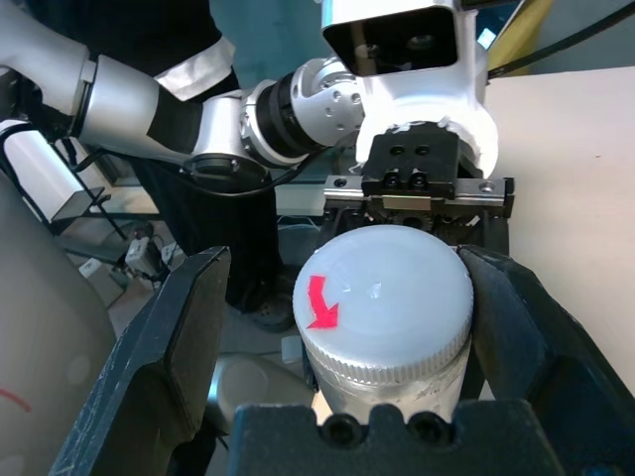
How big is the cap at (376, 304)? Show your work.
Physical size ≈ 4.7 cm
Edge pixels: (294, 304), (471, 304)
Size in pixels = 471 − 294 = 177 px
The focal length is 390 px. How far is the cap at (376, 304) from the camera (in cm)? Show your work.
Depth = focal length × physical size ÷ size in pixels = 390 × 4.7 ÷ 177 = 10.4 cm
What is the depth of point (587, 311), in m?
0.304
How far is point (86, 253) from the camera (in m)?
1.297
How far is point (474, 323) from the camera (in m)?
0.110
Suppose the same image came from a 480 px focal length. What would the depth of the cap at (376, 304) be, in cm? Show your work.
Depth = focal length × physical size ÷ size in pixels = 480 × 4.7 ÷ 177 = 12.7 cm
